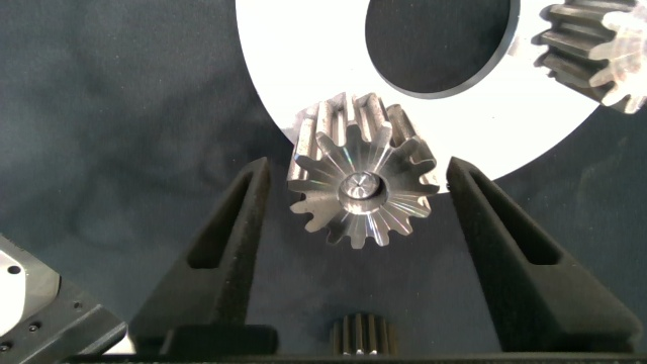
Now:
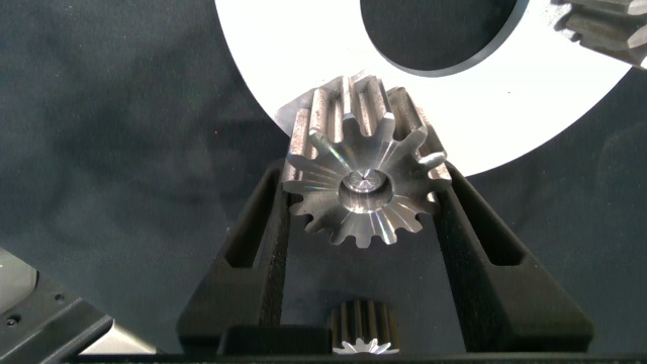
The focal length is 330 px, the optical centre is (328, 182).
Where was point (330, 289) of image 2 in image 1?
[333, 303]
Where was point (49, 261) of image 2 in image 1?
[77, 271]
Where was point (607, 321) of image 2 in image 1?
hidden
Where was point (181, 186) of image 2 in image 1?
[201, 206]
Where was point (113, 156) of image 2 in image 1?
[143, 179]
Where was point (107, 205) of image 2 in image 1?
[134, 222]
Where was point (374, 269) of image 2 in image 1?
[374, 285]
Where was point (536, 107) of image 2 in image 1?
[516, 143]
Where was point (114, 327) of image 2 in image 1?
[128, 335]
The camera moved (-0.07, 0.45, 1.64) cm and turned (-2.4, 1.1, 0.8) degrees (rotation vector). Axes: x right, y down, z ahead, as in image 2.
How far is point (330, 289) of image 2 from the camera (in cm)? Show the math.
In image 1: (333, 303)
Lens distortion: small
Corrected for the turn = (333, 303) rotated by (2.4, -1.1, -0.8) degrees = (328, 287)
Disparity in x = 328 − 330 = -2 px, too small to triangulate
Estimated depth ≈ 18.7 cm
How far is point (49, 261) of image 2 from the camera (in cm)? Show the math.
In image 1: (77, 271)
Lens distortion: small
Corrected for the turn = (77, 271) rotated by (2.4, -1.1, -0.8) degrees = (71, 261)
Disparity in x = 71 − 49 = 22 px
Pixels from centre = 71 − 328 = -257 px
Depth = (focal length × move right − pixels from centre × move ahead) / disparity = (330 × (-0.07) − (-257) × 1.64) / 22 = (-23.1 − (-421.48)) / 22 = 398.38 / 22 = 18.1 cm
